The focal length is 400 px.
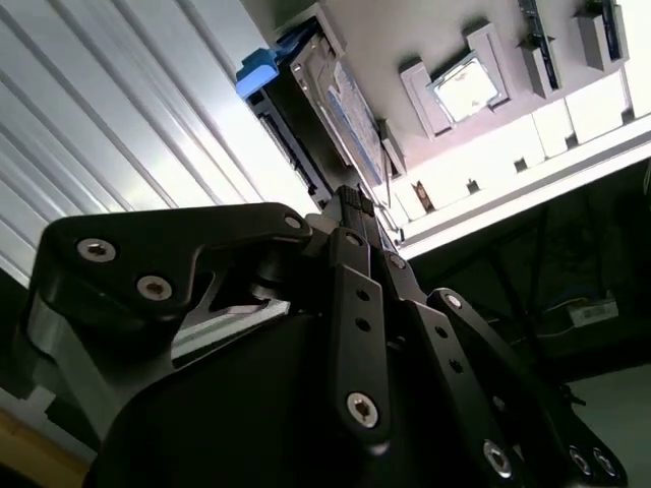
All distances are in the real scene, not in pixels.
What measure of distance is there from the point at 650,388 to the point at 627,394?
0.267 feet

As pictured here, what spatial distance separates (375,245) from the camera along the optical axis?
13.6 cm

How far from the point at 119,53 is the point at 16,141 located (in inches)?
5.17

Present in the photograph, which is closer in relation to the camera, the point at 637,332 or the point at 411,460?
the point at 411,460

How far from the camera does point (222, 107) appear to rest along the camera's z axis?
12.36 inches

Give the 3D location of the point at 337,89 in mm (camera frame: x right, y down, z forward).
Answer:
(7, -78, 207)

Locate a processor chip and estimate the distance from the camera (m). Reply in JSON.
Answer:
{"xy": [466, 88], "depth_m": 0.276}

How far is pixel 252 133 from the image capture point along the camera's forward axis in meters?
0.324

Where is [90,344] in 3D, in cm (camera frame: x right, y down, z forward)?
(-4.0, 1.8, 6.8)

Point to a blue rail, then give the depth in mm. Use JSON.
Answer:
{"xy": [259, 71], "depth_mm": 140}

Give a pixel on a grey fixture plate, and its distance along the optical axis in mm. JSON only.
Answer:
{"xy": [426, 36], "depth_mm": 271}

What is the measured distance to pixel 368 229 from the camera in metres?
0.142

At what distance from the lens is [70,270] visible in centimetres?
6.6

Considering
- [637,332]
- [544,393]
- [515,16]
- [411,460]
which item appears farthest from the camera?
[637,332]

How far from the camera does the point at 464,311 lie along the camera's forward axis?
0.388 ft

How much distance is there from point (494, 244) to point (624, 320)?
66.9 cm

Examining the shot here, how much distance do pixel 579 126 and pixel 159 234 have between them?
1.079 ft

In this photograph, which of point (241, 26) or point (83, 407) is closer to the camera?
point (83, 407)

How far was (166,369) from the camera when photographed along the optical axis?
7.2 cm

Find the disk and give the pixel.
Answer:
(345, 101)

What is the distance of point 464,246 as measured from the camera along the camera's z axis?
49.89 inches
